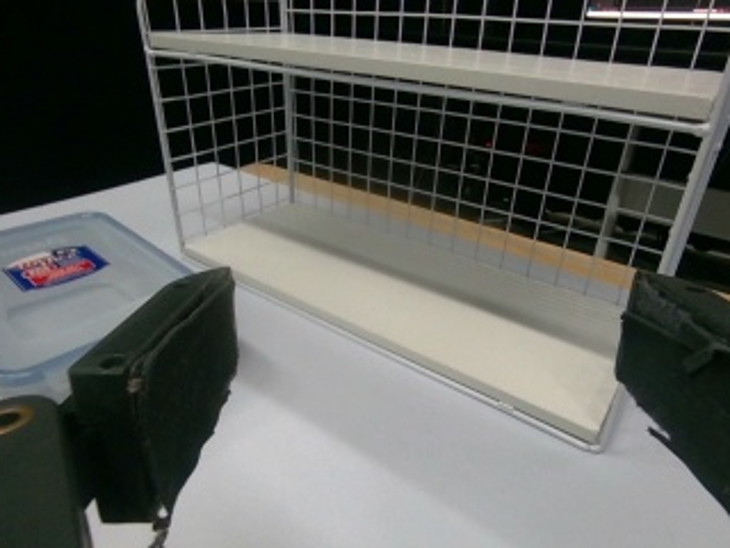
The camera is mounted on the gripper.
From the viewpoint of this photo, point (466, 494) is 26.1 cm away.
